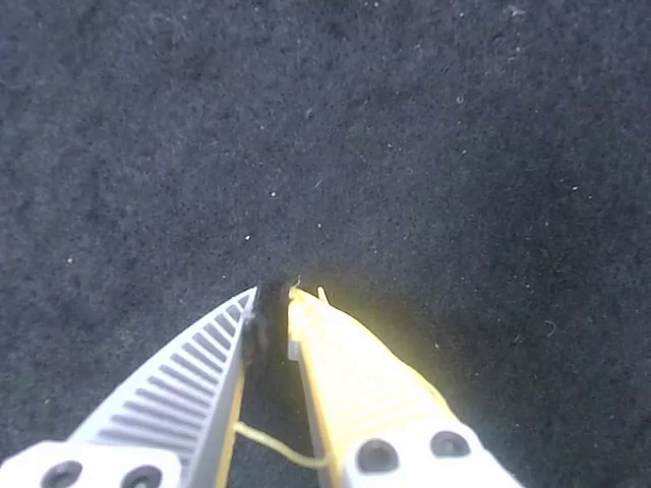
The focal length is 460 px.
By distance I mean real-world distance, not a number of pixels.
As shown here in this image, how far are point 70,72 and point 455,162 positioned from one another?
102 millimetres

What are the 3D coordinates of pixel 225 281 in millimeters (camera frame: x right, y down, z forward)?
(-24, 11, 124)

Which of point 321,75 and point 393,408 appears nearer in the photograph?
point 393,408

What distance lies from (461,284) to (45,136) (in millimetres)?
116

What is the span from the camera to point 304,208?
0.12 metres

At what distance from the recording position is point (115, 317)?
0.404ft

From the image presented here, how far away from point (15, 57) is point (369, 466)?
12.4 cm

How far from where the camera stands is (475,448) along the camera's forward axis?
73mm

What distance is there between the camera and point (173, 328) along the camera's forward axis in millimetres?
124

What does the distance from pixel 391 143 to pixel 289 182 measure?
29 millimetres

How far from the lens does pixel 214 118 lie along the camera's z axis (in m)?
0.12

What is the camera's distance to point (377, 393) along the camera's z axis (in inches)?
3.43

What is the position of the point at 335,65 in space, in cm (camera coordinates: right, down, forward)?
(0.6, -4.5, 12.1)

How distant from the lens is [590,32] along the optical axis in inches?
4.96

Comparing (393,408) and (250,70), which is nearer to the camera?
(393,408)

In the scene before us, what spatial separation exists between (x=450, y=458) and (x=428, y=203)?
0.231ft

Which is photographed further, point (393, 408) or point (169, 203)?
point (169, 203)

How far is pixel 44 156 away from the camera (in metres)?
0.12

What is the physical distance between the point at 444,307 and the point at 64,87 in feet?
0.38

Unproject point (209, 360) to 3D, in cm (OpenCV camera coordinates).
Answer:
(-2.2, 2.5, 9.6)

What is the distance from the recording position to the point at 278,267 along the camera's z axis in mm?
125
